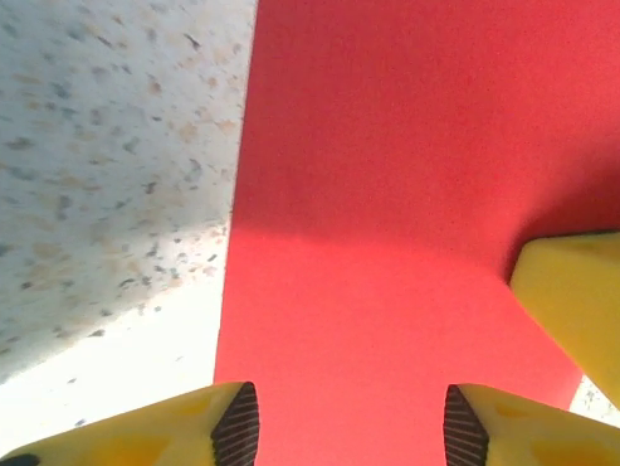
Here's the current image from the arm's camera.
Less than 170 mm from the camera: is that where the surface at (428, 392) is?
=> Yep
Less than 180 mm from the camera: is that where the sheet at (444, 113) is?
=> Yep
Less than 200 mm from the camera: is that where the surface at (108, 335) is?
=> Yep
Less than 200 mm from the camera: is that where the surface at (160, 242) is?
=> Yep
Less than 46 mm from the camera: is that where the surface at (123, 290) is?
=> Nope
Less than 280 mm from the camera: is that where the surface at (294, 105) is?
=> Yep
